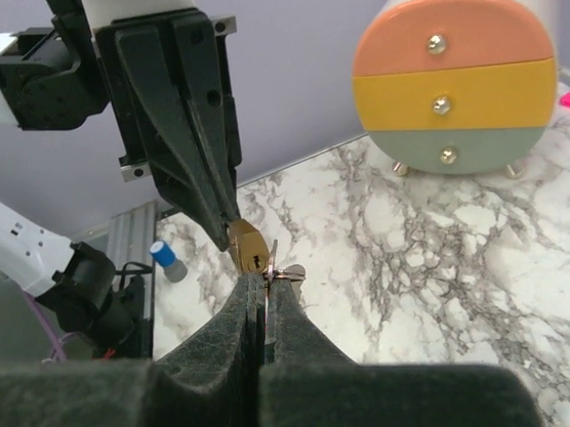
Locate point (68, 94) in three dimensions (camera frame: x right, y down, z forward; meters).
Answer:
(-0.158, -0.087, 0.325)

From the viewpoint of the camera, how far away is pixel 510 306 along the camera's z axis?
1.518ft

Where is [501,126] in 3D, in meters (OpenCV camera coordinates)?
(0.254, -0.102, 0.521)

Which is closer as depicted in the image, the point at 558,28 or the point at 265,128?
the point at 558,28

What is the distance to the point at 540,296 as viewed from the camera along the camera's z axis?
1.505ft

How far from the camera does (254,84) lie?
743 millimetres

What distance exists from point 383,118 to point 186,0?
15.26 inches

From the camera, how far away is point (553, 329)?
1.412ft

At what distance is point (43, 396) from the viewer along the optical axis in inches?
1.29

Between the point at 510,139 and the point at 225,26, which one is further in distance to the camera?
the point at 510,139

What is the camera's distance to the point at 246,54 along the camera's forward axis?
0.711 m

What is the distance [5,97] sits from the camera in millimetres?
334

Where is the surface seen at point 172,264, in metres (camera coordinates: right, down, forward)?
(-0.164, 0.075, 0.648)

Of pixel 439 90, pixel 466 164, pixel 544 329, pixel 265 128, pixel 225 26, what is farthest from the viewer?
pixel 265 128

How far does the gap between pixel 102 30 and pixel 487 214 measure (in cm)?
49.1

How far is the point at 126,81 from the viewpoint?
9.50 inches

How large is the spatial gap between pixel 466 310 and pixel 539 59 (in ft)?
0.892

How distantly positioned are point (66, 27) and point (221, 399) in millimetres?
322

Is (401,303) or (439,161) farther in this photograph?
(439,161)

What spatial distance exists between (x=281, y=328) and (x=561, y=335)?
1.426 feet

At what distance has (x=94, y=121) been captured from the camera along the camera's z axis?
2.391 ft

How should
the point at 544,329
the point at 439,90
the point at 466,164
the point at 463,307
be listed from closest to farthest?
the point at 544,329
the point at 463,307
the point at 439,90
the point at 466,164

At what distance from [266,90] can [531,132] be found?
1.353 feet
